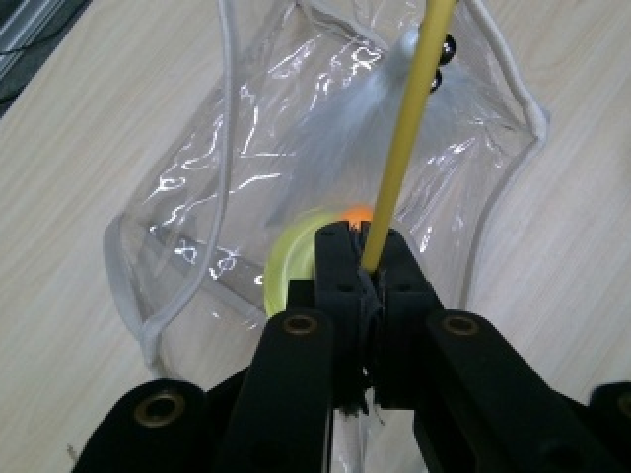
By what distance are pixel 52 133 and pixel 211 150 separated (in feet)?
0.450

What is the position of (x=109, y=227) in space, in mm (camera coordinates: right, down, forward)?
(-155, -7, 321)

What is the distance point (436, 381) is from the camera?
6.9cm

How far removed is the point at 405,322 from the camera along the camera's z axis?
0.085 meters

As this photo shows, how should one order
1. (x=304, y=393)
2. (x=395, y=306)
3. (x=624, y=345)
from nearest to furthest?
(x=304, y=393)
(x=395, y=306)
(x=624, y=345)

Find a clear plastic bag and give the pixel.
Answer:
[198, 178]

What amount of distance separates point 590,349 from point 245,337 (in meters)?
0.278

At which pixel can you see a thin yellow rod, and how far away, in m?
[407,129], 0.082 m

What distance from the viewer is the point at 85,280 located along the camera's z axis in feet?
1.150

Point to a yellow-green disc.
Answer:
(288, 267)

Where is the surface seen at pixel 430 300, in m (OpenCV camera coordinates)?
(0.023, 0.013, 0.085)

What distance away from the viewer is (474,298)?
0.344 m

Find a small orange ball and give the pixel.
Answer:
[353,215]

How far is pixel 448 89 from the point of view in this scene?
35.0 centimetres

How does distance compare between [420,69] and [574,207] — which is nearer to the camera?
[420,69]

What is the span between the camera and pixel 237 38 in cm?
35.8

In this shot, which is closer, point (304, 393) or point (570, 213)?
point (304, 393)

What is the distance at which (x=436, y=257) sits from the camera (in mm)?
347

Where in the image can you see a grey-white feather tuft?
[363, 101]

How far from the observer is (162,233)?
1.146 ft

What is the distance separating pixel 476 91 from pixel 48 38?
1068 millimetres

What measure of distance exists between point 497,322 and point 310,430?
32.9 cm
